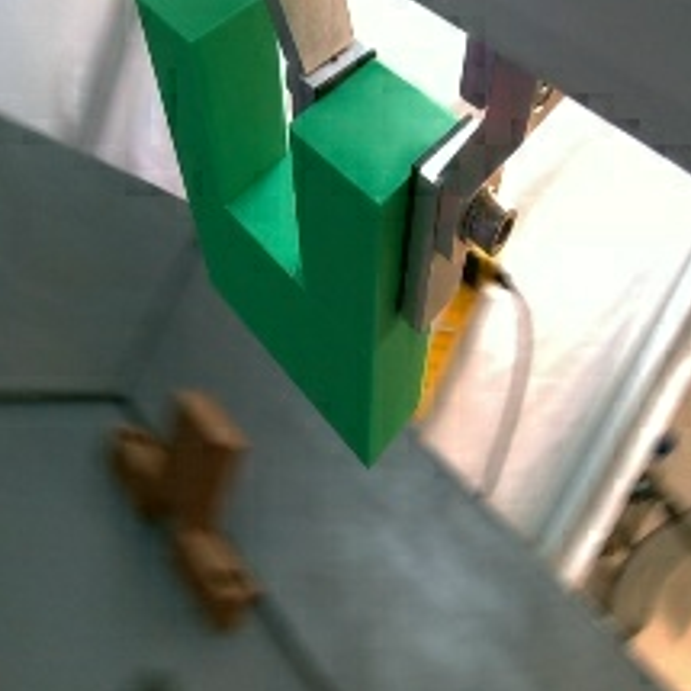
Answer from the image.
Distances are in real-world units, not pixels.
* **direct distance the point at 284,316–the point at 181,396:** 29.0 cm.
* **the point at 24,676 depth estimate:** 30.2 cm.
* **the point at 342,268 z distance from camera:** 13.3 cm.
